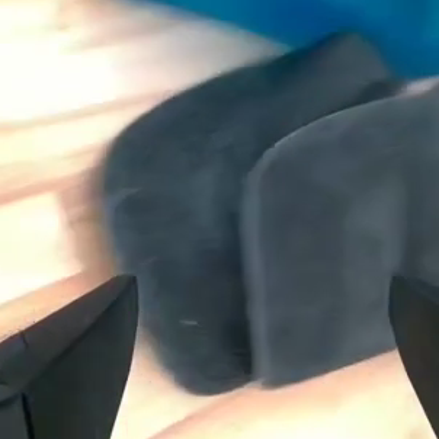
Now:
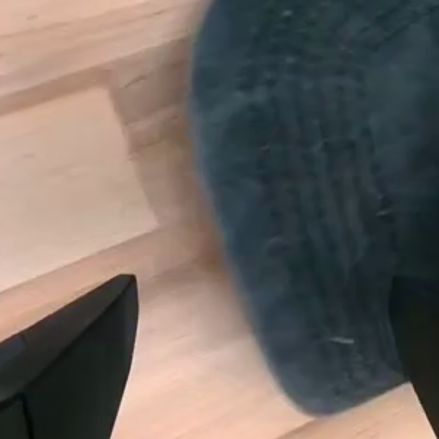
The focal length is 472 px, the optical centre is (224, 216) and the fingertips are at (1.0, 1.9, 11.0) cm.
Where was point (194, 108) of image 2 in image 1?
[102, 202]
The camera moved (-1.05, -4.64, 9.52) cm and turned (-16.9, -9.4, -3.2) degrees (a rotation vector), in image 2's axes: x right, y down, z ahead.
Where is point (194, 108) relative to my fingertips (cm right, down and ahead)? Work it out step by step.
In image 1: (102, 202)
Lens distortion: small
Corrected for the turn = (102, 202) rotated by (16.9, 9.4, 3.2) degrees = (183, 54)
Disparity in y = 54 - 108 = -54 px
Pixels from centre = 54 - 216 = -162 px
Depth = (focal length × move down - pixels from centre × move ahead) / disparity = (472 × (-4.64) - (-162) × 9.52) / (-54) = (-2190.08 - (-1542.24)) / (-54) = -647.84 / (-54) = 12.0 cm
Right of the camera = (x - centre x) × depth / focal length = (194 - 224) × 12.0 / 472 = -0.8 cm
Down from the camera = (y - centre y) × depth / focal length = (108 - 216) × 12.0 / 472 = -2.7 cm
From the fingertips = (right, down, depth) - fingertips = (-0.8, -2.7, 12.0) - (1.0, 1.9, 11.0) = (-1.8, -4.6, 1.0) cm
Between the fingers? no
